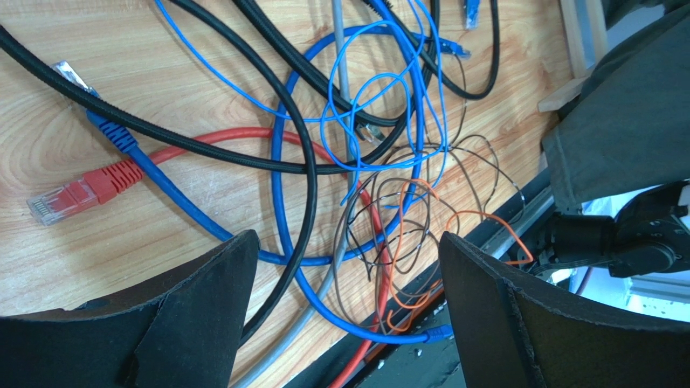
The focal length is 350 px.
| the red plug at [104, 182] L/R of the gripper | left |
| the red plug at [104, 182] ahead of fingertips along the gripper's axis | 22 mm |
